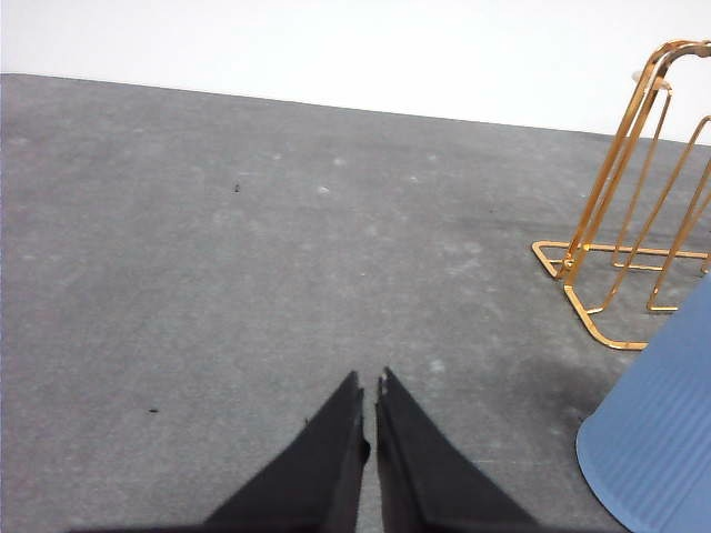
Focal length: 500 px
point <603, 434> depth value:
0.239 m
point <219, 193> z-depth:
0.436 m
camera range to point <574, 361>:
0.312 m
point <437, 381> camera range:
0.282 m
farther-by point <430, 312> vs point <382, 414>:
0.232 m
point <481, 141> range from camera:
0.649 m
